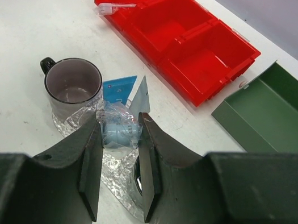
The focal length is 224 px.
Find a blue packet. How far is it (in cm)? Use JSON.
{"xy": [119, 89], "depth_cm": 29.3}
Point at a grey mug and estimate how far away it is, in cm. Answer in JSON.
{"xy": [72, 84], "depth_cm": 42.3}
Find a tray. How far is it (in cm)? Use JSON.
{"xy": [116, 174], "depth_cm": 36.6}
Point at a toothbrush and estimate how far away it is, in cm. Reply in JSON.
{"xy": [116, 137], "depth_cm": 12.5}
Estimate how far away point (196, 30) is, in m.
0.47
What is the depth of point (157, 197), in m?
0.06
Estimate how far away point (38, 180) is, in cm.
4.1
